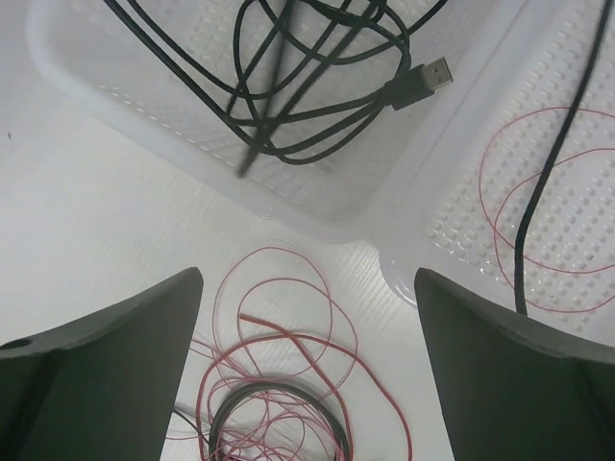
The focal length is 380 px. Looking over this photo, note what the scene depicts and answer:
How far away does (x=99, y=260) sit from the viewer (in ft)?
1.192

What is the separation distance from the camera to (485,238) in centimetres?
33.4

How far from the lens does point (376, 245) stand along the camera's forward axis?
0.244 metres

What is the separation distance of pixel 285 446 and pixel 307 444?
2.1 centimetres

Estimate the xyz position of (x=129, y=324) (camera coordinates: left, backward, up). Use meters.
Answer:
(0.044, -0.092, -0.022)

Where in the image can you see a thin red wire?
(520, 182)

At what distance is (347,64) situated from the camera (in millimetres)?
324

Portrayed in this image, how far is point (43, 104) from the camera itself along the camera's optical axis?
13.81 inches

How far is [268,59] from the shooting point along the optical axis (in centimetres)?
32.7

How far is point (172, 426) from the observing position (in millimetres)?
375

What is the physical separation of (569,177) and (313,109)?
9.11 inches

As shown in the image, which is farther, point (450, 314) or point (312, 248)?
point (312, 248)

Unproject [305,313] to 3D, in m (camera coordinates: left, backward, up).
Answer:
(0.003, -0.355, -0.074)

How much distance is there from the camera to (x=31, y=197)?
361 mm

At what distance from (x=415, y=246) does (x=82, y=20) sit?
0.310 metres

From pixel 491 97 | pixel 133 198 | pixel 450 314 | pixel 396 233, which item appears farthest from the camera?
pixel 133 198

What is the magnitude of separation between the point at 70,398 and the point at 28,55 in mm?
404

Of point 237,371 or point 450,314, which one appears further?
point 237,371
